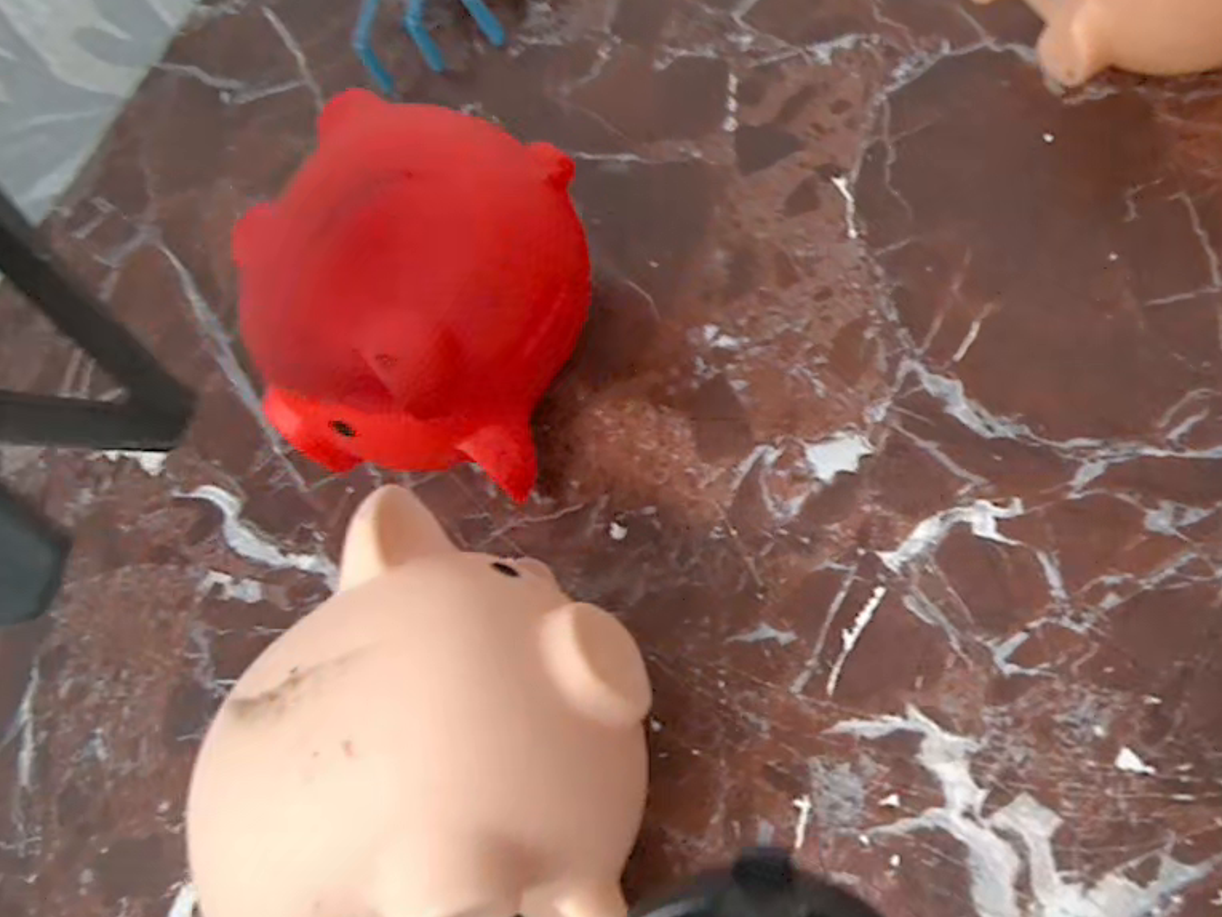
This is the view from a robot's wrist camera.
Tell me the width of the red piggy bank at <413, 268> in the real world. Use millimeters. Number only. 113
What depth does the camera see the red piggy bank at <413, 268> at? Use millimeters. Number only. 327
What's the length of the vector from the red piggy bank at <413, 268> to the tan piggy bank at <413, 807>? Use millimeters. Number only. 154
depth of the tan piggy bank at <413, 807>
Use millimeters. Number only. 236
